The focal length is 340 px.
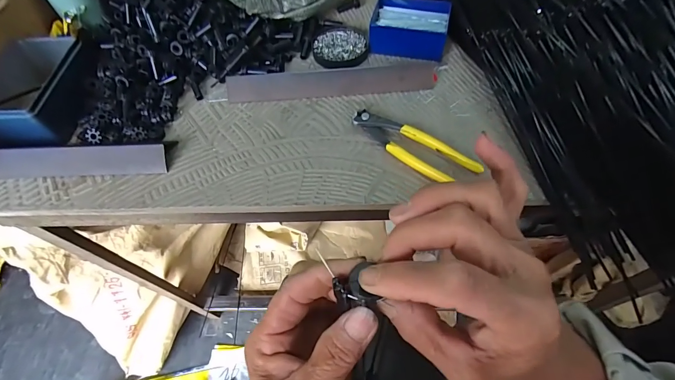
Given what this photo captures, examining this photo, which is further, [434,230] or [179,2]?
[179,2]

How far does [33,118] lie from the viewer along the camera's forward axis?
408 mm

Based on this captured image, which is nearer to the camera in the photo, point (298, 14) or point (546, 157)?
point (546, 157)

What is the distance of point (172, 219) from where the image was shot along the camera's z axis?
1.453 ft

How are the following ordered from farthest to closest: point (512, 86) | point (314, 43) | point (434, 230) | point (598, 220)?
point (314, 43), point (512, 86), point (598, 220), point (434, 230)

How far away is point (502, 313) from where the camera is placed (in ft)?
0.432

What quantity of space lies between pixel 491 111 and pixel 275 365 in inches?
15.98

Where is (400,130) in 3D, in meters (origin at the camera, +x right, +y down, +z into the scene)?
(0.079, -0.074, 0.418)

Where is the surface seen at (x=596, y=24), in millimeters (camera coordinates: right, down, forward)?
(306, -195, 398)

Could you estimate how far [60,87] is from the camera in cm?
43.8

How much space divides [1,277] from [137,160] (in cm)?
133.3

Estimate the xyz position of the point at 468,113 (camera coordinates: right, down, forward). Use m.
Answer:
(0.173, -0.101, 0.446)

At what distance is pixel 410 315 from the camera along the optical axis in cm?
15.9

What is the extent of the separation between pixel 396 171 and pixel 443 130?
0.297 feet

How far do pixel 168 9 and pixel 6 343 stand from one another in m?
1.356

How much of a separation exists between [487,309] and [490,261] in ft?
0.081

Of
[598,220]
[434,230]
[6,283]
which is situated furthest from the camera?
[6,283]

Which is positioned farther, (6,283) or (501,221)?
(6,283)

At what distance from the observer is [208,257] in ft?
3.108

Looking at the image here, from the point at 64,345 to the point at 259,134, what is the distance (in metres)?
1.182

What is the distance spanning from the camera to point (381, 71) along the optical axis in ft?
1.511

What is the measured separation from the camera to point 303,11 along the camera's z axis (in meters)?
0.519

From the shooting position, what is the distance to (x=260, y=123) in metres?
0.451
